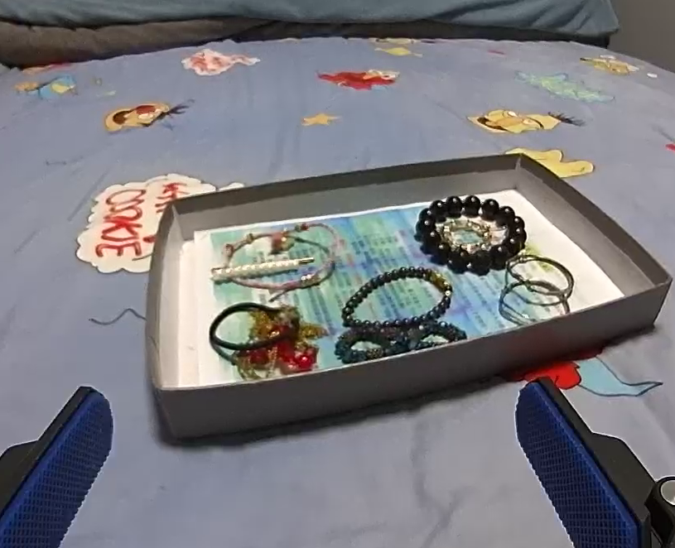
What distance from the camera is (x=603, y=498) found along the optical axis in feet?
0.23

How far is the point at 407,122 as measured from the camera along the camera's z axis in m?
0.59

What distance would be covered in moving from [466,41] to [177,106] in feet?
2.39

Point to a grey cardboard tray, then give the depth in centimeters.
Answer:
(396,375), 23.3 centimeters

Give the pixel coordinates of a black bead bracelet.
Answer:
(471, 223)

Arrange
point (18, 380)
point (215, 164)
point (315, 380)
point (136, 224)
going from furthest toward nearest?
point (215, 164) > point (136, 224) > point (18, 380) > point (315, 380)

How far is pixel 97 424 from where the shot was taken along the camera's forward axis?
0.10m

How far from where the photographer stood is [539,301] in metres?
0.30

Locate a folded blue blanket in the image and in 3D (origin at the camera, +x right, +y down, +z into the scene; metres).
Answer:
(316, 3), at (-0.043, -0.621, 1.058)

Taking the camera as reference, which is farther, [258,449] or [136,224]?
[136,224]

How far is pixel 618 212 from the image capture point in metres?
0.39

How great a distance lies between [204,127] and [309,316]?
1.236 ft

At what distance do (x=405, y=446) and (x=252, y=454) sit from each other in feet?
0.23

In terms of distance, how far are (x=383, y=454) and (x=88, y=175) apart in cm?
41.5

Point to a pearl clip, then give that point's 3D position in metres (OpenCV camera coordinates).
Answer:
[264,268], at (-0.048, -0.003, 0.336)

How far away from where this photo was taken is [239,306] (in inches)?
11.99

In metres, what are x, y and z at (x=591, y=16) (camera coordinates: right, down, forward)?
(0.672, -0.657, 1.088)

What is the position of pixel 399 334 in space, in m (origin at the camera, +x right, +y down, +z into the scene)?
(0.034, 0.034, 0.281)

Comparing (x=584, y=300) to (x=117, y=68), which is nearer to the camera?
(x=584, y=300)

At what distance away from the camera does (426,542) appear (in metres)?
0.18

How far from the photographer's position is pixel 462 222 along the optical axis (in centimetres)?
37.6
